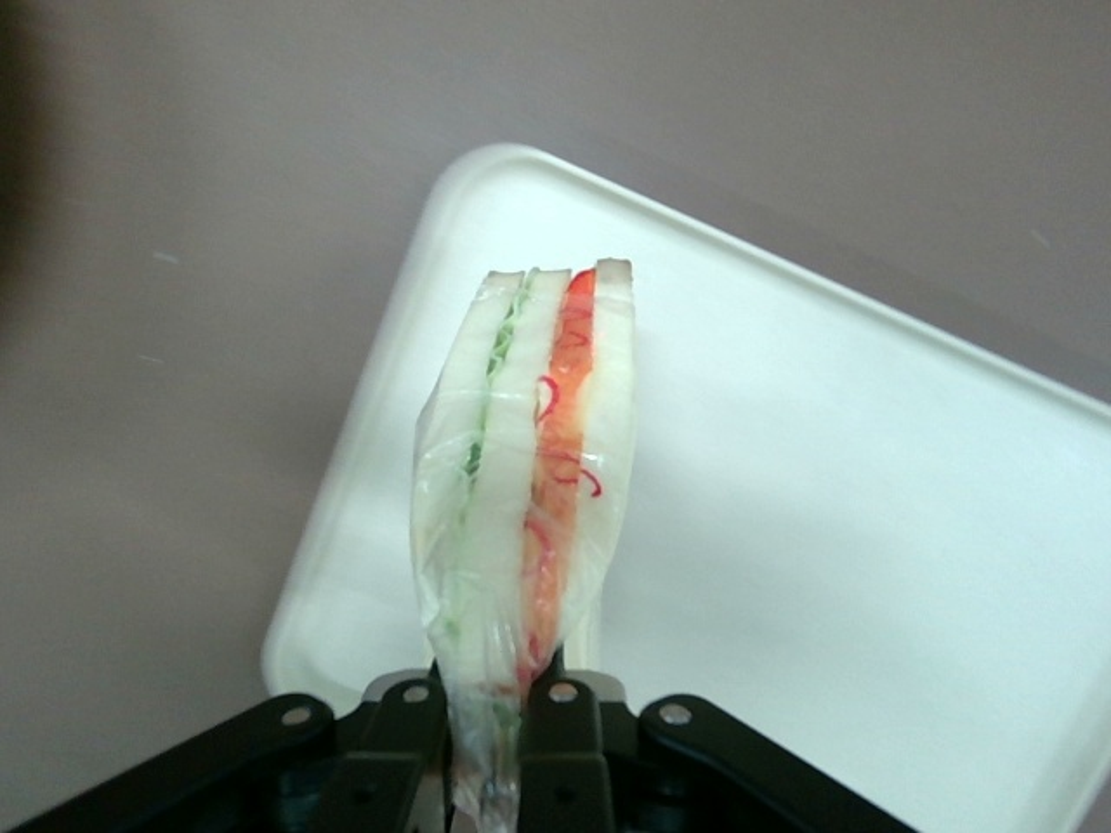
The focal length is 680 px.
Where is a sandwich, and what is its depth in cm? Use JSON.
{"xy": [521, 504], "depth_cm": 13.1}
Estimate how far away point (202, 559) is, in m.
0.298
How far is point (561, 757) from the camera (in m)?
0.094
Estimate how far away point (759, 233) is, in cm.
28.3
